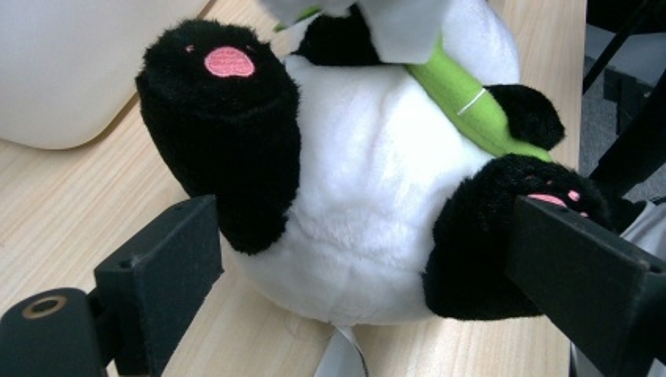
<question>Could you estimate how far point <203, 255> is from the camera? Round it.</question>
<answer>Roughly 8 centimeters.</answer>
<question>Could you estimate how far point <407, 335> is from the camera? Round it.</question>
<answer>Roughly 19 centimeters.</answer>
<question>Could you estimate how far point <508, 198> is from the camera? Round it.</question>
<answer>Roughly 10 centimeters.</answer>
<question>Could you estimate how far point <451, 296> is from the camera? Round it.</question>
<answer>Roughly 12 centimeters.</answer>
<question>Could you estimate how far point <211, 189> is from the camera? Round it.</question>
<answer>Roughly 11 centimeters.</answer>
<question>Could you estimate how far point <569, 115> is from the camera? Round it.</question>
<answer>Roughly 28 centimeters.</answer>
